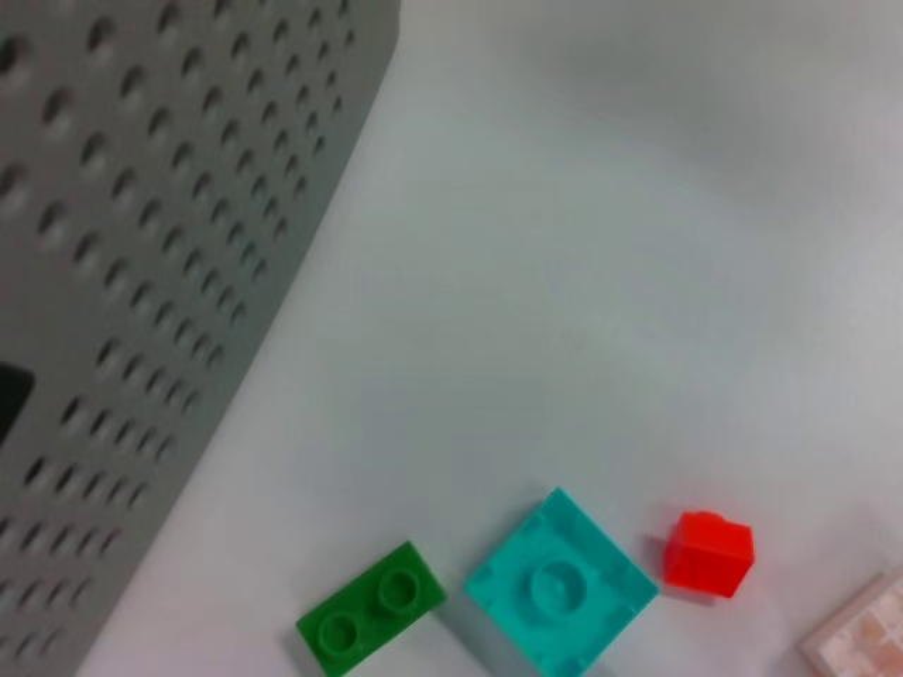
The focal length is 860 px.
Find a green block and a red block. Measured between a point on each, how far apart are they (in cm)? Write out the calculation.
Green block: at (370, 624), depth ≈ 19.2 cm
Red block: at (708, 554), depth ≈ 19.0 cm
Offset in the image plane ≈ 7.6 cm
Depth offset = 19.2 - 19.0 = 0.2 cm
Straight-line distance = sqrt(offset in the image plane^2 + depth offset^2) = sqrt(7.6^2 + 0.2^2) = 7.6 cm
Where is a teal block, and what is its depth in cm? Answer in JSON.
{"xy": [560, 594], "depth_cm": 19.3}
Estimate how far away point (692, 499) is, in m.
0.20
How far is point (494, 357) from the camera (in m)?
0.21
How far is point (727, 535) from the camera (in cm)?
19.2
